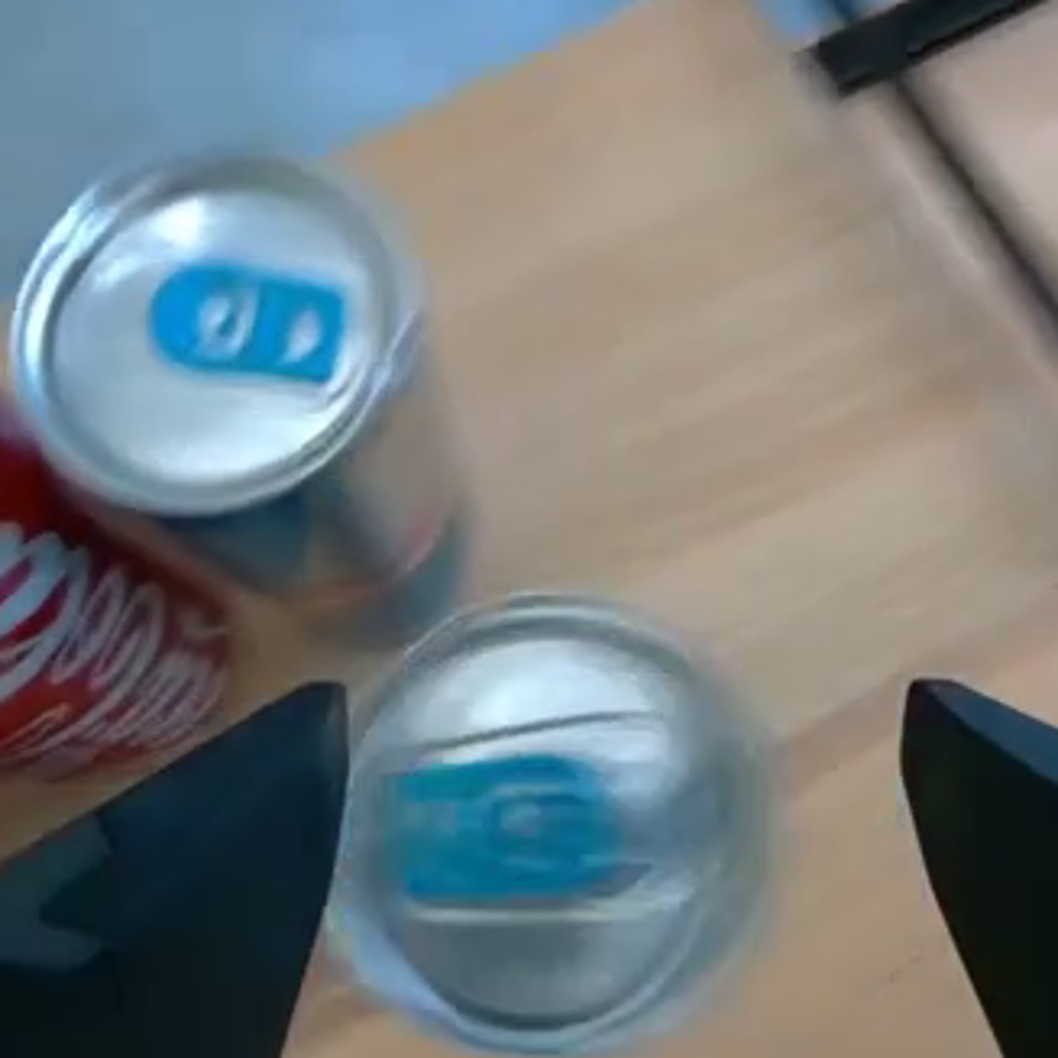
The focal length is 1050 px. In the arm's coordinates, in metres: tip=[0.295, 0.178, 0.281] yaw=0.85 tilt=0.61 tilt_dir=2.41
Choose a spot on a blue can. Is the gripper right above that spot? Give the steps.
Blue can: at (525, 804)
Going straight down, the gripper lands at: (601, 736)
Offset right in the picture ≈ -0.009 m
Offset up in the picture ≈ -0.008 m
Picture right, in the arm's axes = (cos(yaw), sin(yaw)) = (cos(0.85), sin(0.85)) = (0.660, 0.751)
Picture up, in the arm's axes = (-sin(yaw), cos(yaw)) = (-0.751, 0.660)
Move = offset right × picture right + offset up × picture up = -0.009 × (0.660, 0.751) + (-0.008) × (-0.751, 0.660) = (0.000, -0.012) m
Target = tip + move = (0.295, 0.178) + (0.000, -0.012) = (0.295, 0.166) m
Length of the move = √(0.000² + (-0.012)²) = 0.012 m
Lined up (within 0.02 m)? 0.012 < 0.02, so yes
